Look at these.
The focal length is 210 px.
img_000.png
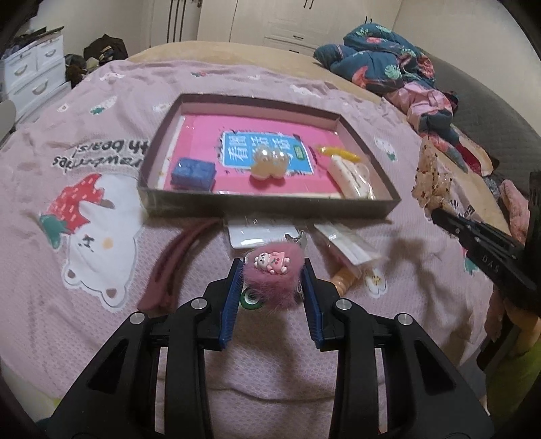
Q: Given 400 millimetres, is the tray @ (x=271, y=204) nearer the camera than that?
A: Yes.
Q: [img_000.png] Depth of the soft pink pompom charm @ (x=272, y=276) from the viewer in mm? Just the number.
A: 98
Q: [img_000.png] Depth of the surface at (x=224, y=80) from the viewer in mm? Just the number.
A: 423
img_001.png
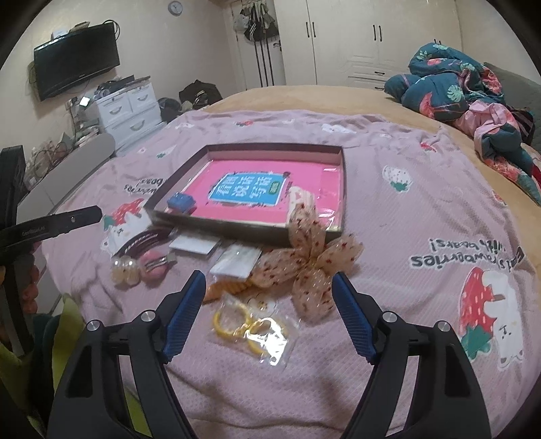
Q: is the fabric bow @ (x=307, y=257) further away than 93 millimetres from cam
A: Yes.
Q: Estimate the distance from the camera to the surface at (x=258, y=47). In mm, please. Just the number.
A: 2363
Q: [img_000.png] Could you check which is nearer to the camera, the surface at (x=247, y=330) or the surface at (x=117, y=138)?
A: surface at (x=247, y=330)
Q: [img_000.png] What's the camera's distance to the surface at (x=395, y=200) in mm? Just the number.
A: 229
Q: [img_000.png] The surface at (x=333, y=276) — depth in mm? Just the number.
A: 183
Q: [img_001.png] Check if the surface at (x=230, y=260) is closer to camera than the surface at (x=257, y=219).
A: Yes.
